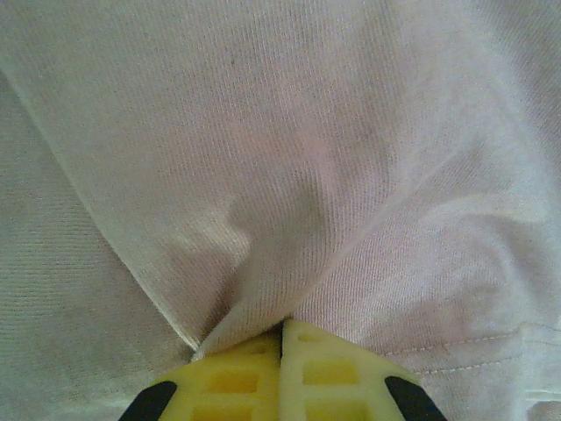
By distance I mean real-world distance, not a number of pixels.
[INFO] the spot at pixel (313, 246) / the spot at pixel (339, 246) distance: 0.7 cm
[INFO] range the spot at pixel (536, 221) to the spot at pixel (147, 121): 10.5 cm
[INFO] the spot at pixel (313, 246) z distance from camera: 7.6 cm
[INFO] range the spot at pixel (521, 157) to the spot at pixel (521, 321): 5.5 cm
